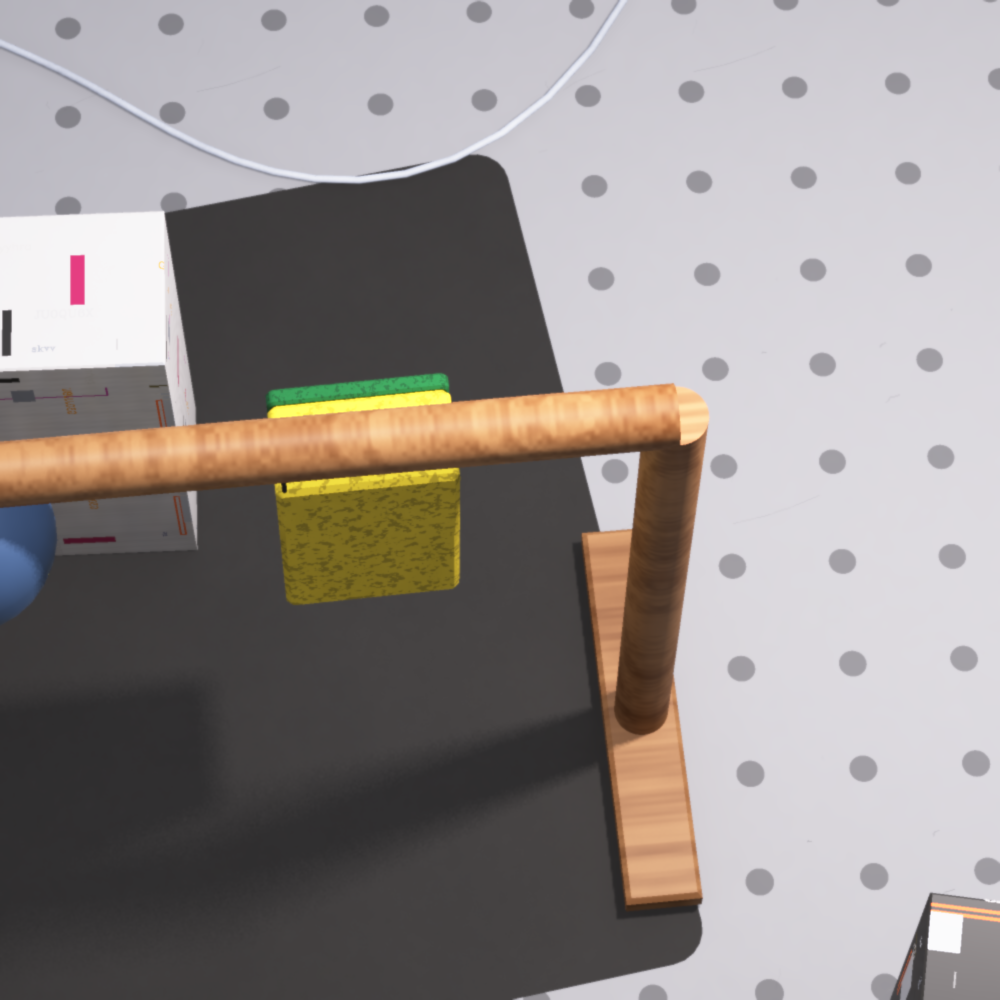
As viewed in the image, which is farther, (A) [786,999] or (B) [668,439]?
(A) [786,999]

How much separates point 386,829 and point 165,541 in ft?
0.497

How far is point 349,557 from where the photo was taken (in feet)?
4.064

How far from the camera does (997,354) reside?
1.489 metres

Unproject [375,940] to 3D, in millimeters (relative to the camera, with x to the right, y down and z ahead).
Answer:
(-49, 173, 1379)

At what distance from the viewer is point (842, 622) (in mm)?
1437

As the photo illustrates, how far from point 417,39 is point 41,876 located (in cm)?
41.4

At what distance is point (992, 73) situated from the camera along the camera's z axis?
60.91 inches

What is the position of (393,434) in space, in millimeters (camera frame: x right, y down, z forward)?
(-35, -21, 1150)

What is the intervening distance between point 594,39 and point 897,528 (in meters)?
0.264

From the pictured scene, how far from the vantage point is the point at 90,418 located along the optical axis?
1332mm

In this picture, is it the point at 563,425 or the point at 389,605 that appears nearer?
the point at 563,425

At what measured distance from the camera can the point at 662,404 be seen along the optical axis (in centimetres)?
115.5

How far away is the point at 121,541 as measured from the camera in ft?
4.713

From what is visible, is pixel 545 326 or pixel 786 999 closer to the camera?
pixel 786 999

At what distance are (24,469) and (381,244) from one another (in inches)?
15.45

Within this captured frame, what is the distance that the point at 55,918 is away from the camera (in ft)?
4.534
